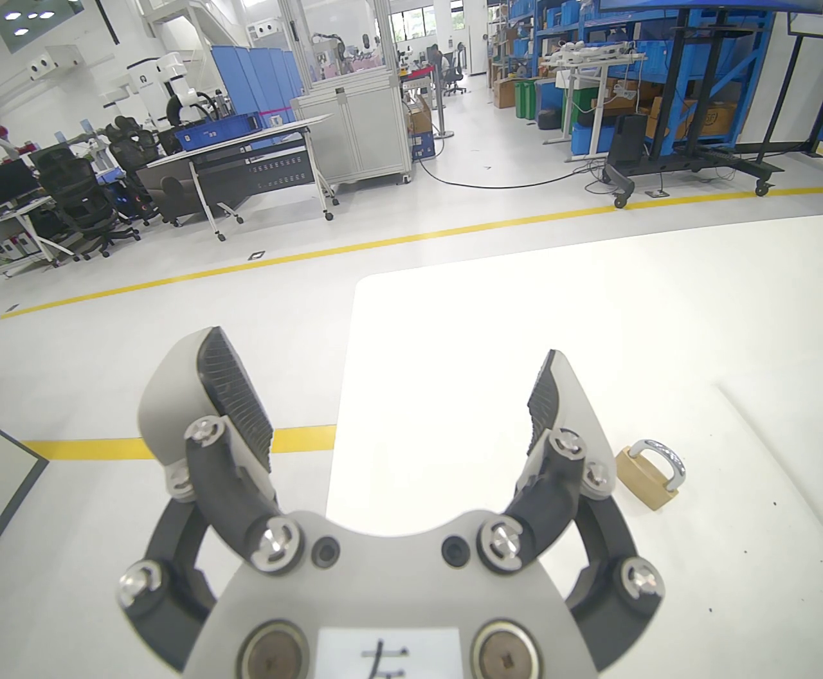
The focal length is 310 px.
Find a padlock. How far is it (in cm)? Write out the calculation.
Pixel: (641, 477)
Edge pixels: (628, 447), (676, 495)
Size in pixels = sqrt((676 - 628)^2 + (495 - 447)^2) = 68 px
True size: about 4.7 cm
Distance = focal length * true size / size in pixels = 310 * 4.7 / 68 = 21.4 cm
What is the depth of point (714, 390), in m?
0.283
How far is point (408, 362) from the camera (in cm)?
37.5
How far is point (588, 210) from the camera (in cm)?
201.0
